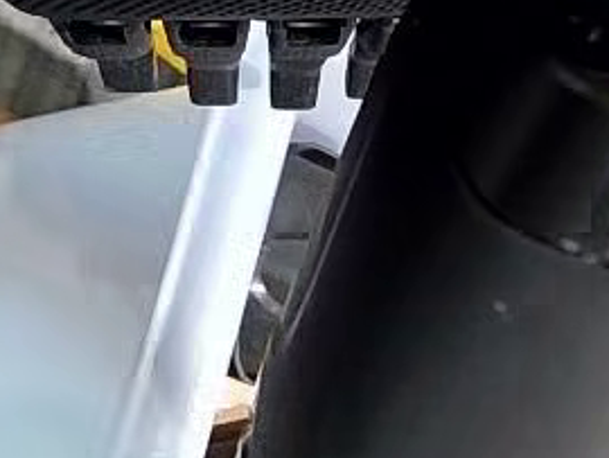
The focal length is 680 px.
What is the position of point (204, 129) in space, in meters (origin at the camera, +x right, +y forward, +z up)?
(-0.040, 0.266, 0.040)

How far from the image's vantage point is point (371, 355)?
69 millimetres

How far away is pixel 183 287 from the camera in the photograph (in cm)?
25.8

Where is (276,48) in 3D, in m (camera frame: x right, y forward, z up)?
(-0.007, 0.159, 0.043)

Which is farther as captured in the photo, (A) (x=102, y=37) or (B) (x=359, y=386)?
(A) (x=102, y=37)

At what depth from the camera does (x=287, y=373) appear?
0.077 meters

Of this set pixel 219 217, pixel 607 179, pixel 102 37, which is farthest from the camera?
pixel 219 217

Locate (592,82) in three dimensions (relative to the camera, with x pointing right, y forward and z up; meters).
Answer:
(0.022, 0.052, 0.011)

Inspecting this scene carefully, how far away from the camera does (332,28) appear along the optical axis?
0.458 feet

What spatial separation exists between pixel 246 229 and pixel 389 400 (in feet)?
0.641

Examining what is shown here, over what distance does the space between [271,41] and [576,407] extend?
116mm

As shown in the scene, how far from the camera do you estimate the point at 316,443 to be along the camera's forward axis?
2.95 inches

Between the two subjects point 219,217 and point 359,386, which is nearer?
point 359,386

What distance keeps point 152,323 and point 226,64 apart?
0.389 feet

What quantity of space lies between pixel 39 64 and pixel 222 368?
56.7cm

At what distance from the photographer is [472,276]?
6.1 centimetres

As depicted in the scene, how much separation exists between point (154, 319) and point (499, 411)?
0.203 m

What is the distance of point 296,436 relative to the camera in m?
0.077

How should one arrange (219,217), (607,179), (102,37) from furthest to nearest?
(219,217) → (102,37) → (607,179)

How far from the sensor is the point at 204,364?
0.252 meters

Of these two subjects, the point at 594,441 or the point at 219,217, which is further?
the point at 219,217

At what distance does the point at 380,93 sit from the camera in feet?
0.211
